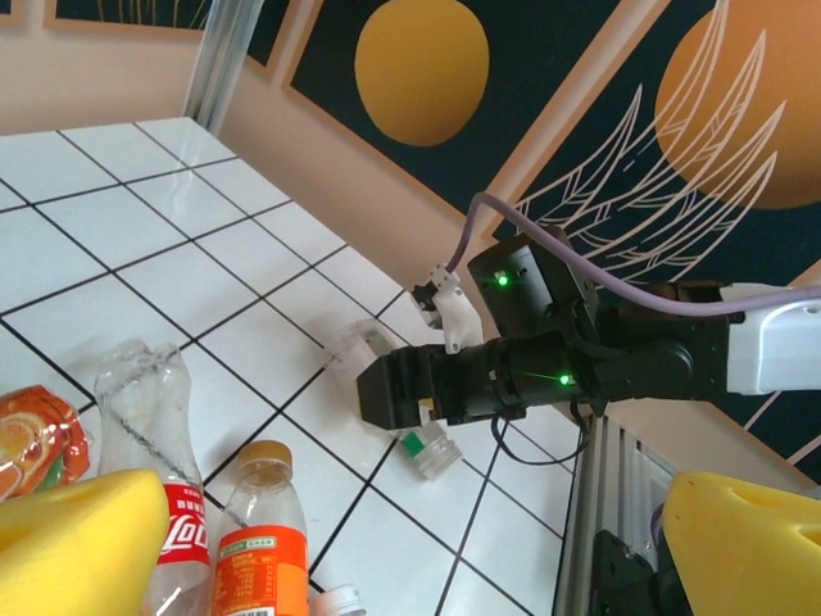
Query: Give the vector from the gripper fingertips to the orange label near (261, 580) in m, in the camera frame with x right, y down, z forward.
Result: (-0.085, 0.119, 0.193)
